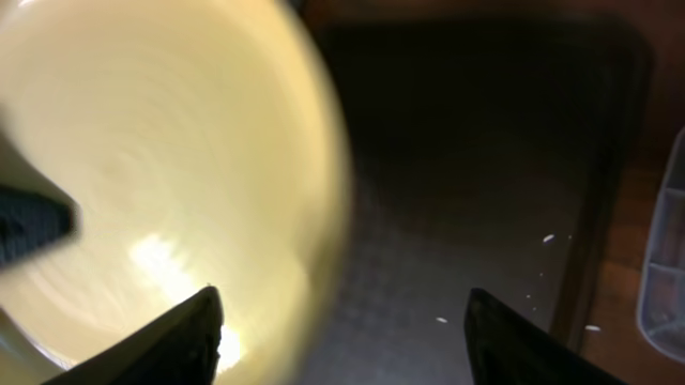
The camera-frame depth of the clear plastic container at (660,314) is 19 centimetres.
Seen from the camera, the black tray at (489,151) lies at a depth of 26 centimetres.
